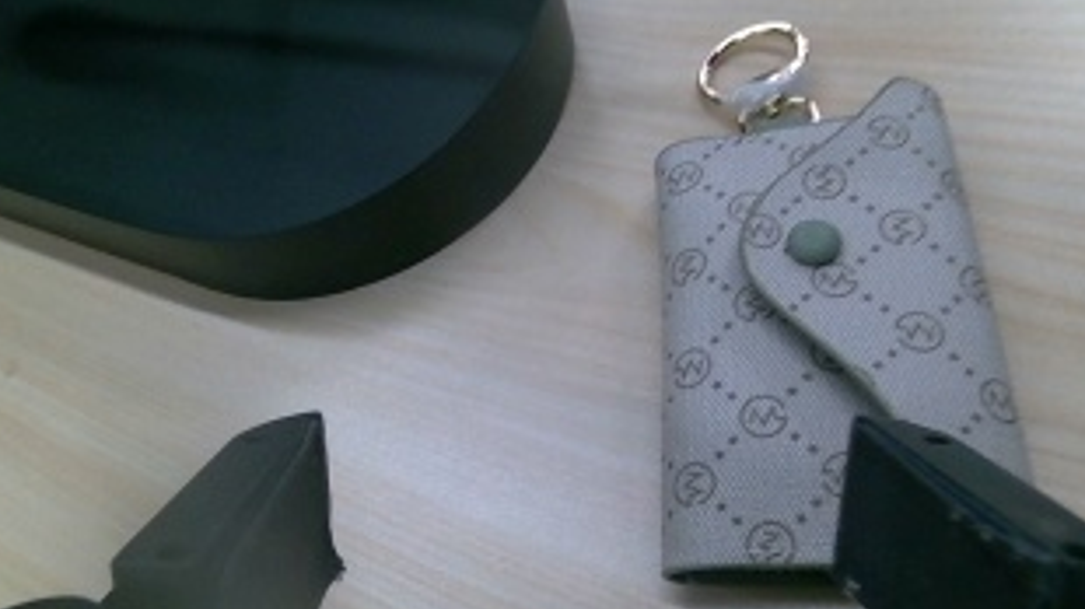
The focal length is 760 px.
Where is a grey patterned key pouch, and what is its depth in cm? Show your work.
Pixel: (831, 316)
Edges: (666, 330), (994, 324)
Size in pixels = √((994 - 666)² + (330 - 324)²) = 328 px
Actual size ≈ 6.1 cm
Distance from the camera = focal length × actual size / size in pixels = 760 × 6.1 / 328 = 14.1 cm
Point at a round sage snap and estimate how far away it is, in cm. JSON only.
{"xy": [813, 239], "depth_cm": 14.8}
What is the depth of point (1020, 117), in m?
0.18
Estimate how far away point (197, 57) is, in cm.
26.7
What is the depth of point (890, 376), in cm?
13.4
